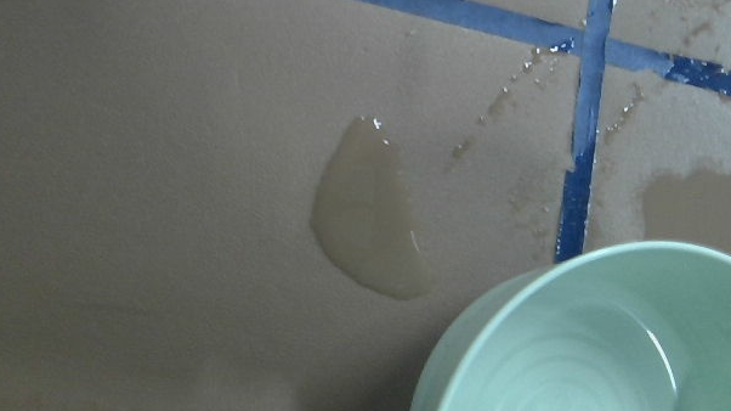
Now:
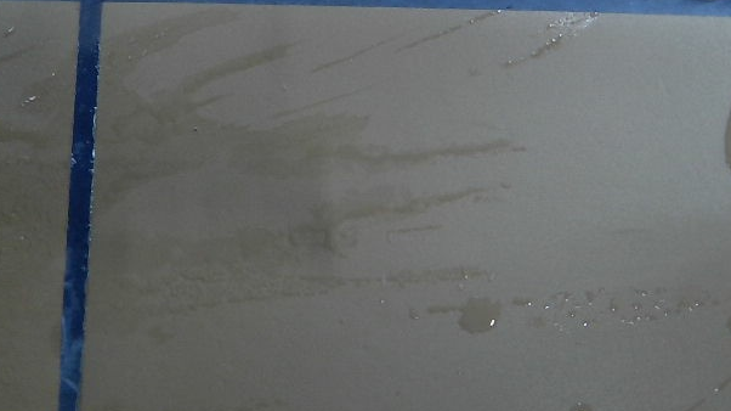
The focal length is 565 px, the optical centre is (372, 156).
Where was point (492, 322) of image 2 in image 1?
out of view
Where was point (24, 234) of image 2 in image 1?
out of view
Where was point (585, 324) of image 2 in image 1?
out of view
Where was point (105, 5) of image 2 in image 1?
out of view
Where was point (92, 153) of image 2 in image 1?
out of view
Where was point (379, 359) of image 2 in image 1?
out of view
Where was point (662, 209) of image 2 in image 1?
[175, 283]
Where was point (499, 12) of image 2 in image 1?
out of view
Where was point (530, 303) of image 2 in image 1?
out of view
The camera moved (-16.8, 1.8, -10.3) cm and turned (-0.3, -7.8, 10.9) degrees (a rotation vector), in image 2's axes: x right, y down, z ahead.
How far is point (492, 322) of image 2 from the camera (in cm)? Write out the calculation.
Same point in image 1: out of view, so can't triangulate
Depth: about 26.3 cm
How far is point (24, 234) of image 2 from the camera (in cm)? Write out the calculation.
Same point in image 1: out of view, so can't triangulate
Depth: about 25.2 cm
